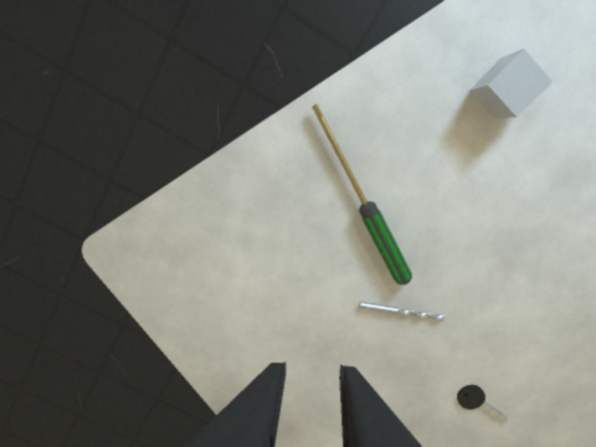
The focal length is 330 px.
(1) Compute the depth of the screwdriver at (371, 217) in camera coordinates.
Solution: 25.3 centimeters
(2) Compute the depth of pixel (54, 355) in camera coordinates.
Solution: 32.8 centimeters
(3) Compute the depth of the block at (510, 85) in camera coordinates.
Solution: 20.7 centimeters
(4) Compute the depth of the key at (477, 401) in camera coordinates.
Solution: 30.3 centimeters
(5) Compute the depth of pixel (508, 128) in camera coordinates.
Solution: 24.1 centimeters
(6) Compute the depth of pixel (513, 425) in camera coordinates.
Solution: 31.1 centimeters
